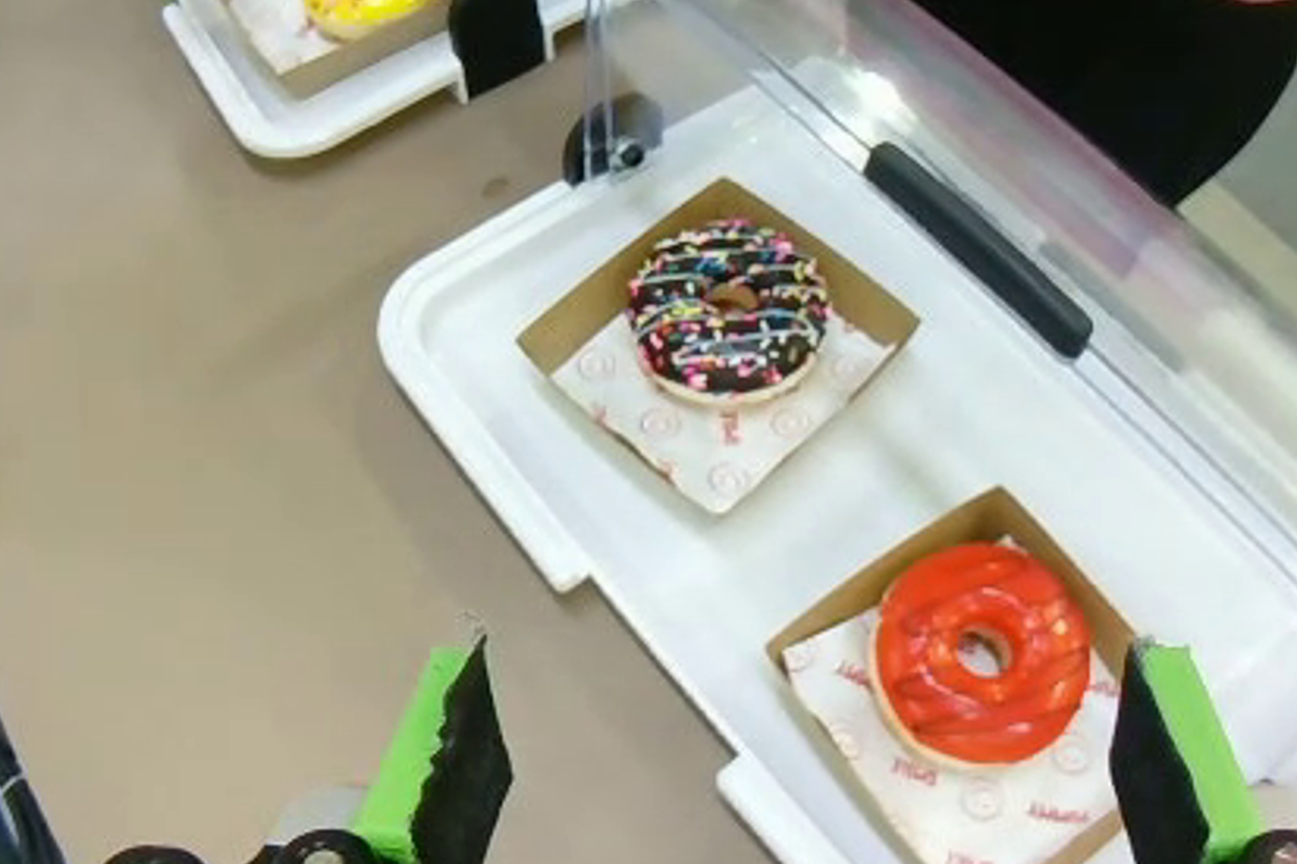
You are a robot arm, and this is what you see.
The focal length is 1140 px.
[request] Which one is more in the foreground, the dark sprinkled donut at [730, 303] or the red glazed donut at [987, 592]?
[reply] the red glazed donut
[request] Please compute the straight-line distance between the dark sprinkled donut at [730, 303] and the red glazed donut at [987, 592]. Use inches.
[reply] 6.9 in
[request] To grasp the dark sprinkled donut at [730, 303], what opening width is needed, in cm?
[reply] 9.1 cm
